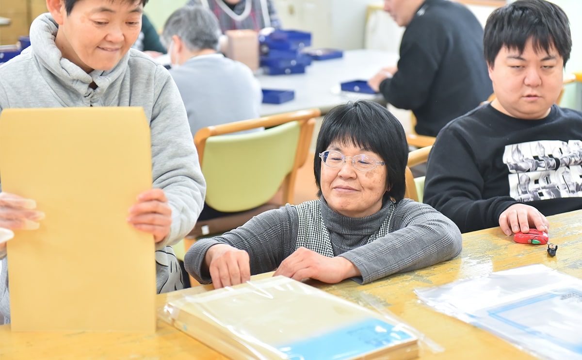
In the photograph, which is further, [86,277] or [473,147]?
[473,147]

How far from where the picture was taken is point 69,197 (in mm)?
941

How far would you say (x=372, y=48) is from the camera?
6.74 m

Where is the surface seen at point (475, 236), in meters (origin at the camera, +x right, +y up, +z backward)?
(0.40, -0.12, -1.42)

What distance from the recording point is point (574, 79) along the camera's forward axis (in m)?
2.87

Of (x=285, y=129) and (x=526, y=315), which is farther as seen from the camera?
(x=285, y=129)

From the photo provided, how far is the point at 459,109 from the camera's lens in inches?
119

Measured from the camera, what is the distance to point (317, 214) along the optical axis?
57.1 inches

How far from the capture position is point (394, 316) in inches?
40.7

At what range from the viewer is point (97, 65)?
1188mm

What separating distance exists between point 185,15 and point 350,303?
2180mm

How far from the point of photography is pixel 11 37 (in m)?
3.83

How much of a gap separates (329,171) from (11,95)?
2.10 ft

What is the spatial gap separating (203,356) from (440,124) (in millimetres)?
2370

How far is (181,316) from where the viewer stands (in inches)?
39.2

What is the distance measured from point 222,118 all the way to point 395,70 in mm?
1028

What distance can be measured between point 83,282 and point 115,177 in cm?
16

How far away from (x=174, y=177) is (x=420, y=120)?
211 centimetres

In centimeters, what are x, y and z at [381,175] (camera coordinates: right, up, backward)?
(19, 1, -141)

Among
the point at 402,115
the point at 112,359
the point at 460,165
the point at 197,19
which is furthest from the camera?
the point at 402,115

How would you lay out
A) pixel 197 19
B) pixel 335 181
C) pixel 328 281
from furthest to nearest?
1. pixel 197 19
2. pixel 335 181
3. pixel 328 281

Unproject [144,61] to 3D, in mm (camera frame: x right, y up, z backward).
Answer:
(-291, 235, -1312)

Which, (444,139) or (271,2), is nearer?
(444,139)
